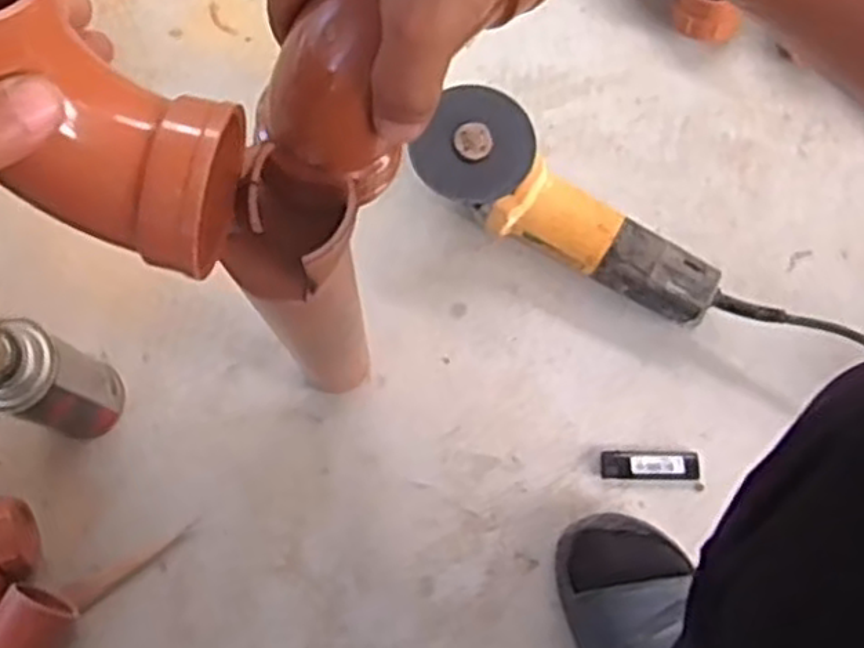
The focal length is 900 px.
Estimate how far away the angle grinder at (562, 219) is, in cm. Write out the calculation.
Endpoints: (432, 116), (710, 309)
Physical size ~ 28.3 cm
Size in pixels = sqrt((710 - 432)**2 + (309 - 116)**2) = 338 px
Depth = focal length * physical size / size in pixels = 900 * 28.3 / 338 = 75.4 cm
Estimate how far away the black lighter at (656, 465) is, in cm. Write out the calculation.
Endpoints: (598, 464), (701, 468)
Physical size ~ 8.5 cm
Size in pixels = sqrt((701 - 598)**2 + (468 - 464)**2) = 103 px
Depth = focal length * physical size / size in pixels = 900 * 8.5 / 103 = 74.3 cm
